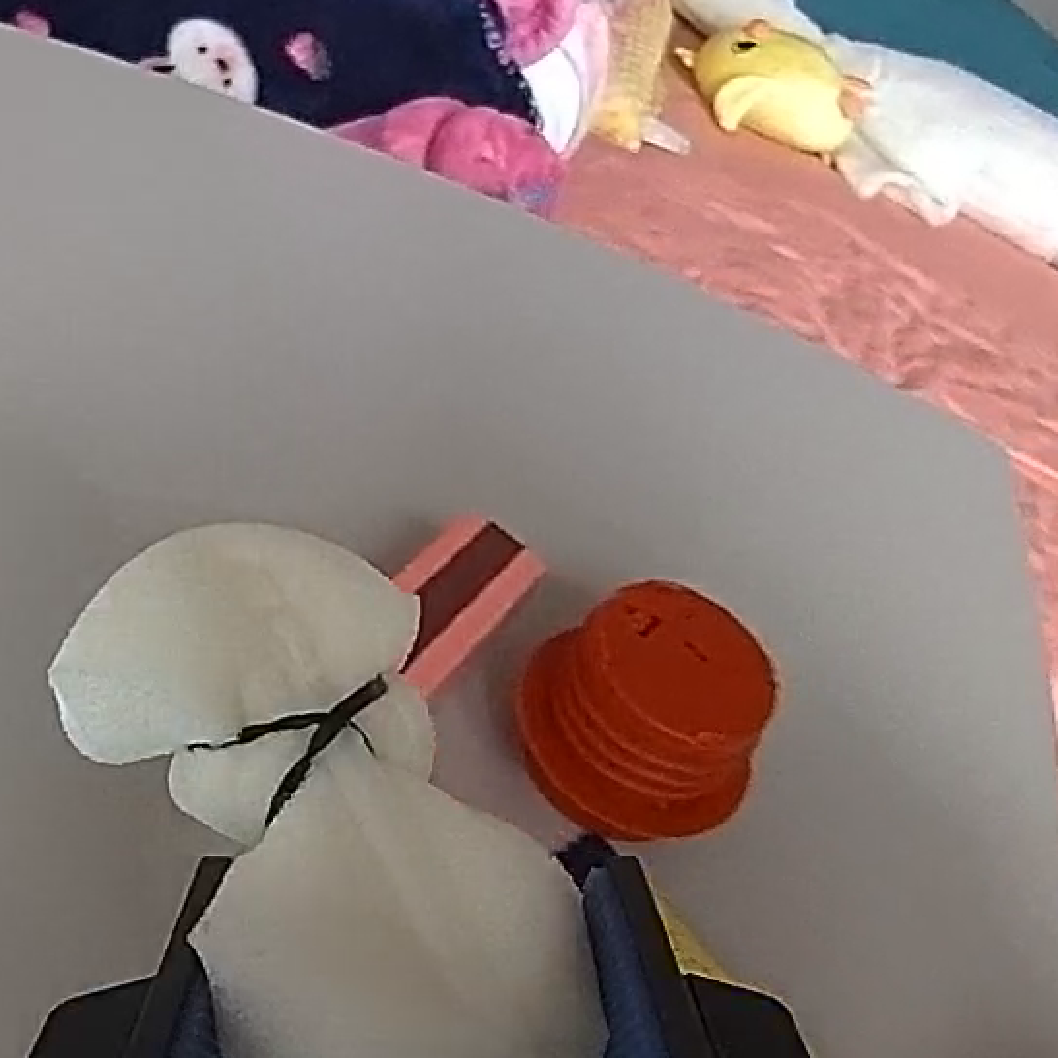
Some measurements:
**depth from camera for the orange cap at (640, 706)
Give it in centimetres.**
In camera coordinates, the orange cap at (640, 706) has a depth of 18.6 cm.

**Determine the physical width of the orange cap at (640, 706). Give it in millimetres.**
The orange cap at (640, 706) measures 42 mm across.

